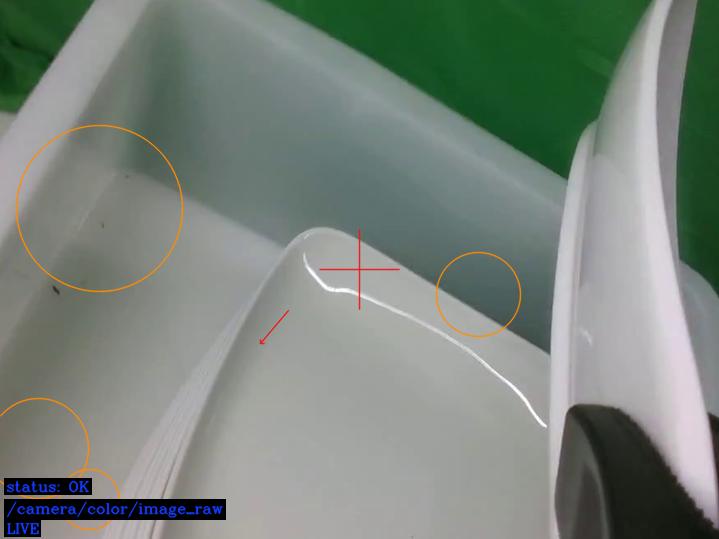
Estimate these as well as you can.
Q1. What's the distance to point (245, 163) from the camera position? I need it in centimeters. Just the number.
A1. 44.2

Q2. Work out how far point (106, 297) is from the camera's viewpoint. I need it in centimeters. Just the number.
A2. 43.0

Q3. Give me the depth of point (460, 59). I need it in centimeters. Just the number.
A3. 40.1

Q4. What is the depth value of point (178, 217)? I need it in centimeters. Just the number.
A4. 47.4

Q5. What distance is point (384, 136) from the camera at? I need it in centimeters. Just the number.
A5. 40.5

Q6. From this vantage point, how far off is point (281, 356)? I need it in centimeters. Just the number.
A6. 37.3

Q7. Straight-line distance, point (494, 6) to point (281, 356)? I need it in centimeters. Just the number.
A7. 20.3

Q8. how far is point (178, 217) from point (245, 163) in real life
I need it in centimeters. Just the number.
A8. 6.5

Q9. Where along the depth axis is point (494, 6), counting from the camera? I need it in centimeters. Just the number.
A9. 37.0

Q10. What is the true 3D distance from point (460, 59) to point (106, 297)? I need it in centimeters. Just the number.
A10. 24.0

